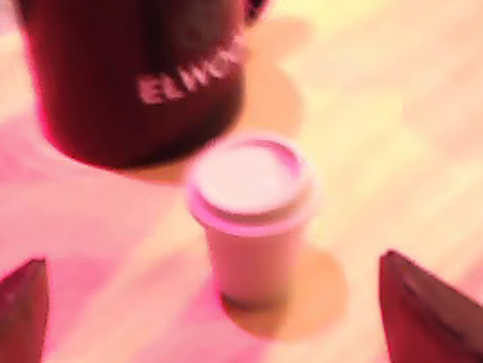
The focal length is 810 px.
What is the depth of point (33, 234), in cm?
26.5
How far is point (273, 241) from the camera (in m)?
0.210
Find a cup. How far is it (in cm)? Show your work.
Location: (250, 184)
Opposite edges: (250, 135), (250, 304)
Apparent size = 304 − 135 = 169 px
Physical size ≈ 4.8 cm
Depth = focal length × physical size ÷ apparent size = 810 × 4.8 ÷ 169 = 23.0 cm
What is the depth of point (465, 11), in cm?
35.1
